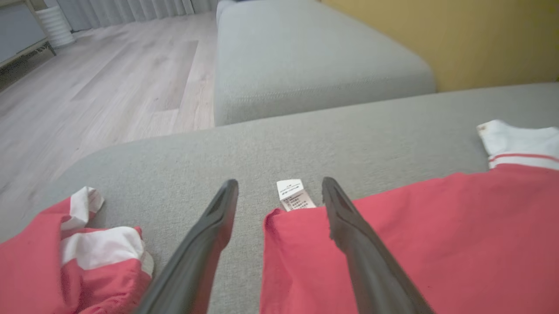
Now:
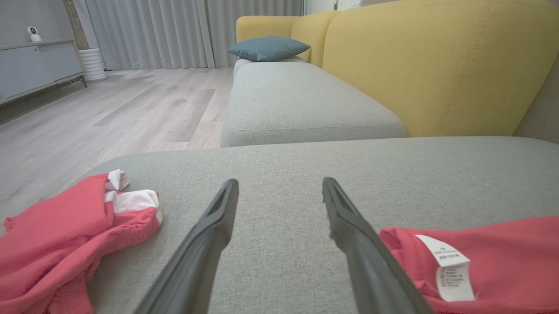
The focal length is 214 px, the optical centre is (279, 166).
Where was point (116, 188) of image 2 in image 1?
[83, 221]
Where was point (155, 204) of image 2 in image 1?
[138, 251]
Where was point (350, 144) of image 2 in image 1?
[382, 110]
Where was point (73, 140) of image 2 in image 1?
[52, 120]
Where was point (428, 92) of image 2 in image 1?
[467, 28]
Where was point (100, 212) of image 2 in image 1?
[55, 292]
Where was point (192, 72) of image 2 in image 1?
[169, 22]
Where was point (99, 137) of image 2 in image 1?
[79, 114]
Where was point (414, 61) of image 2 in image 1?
out of view
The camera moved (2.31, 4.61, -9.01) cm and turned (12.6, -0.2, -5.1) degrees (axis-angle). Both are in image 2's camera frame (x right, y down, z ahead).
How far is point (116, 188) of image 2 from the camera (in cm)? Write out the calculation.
Same point in image 1: (83, 221)
Lens distortion: too large to triangulate
Depth by eye ~ 26.5 cm
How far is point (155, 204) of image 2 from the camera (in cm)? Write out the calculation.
Same point in image 1: (138, 251)
Lens distortion: small
Corrected for the turn = (138, 251) rotated by (-12.6, 0.2, 5.1) degrees = (113, 296)
Shift in y = 296 - 204 = 92 px
Pixels from centre = 296 - 166 = 130 px
Depth = (focal length * move down - pixels from centre * move ahead) / shift = (214 * 4.61 - 130 * (-9.01)) / 92 = (986.54 - (-1171.3)) / 92 = 2157.84 / 92 = 23.5 cm
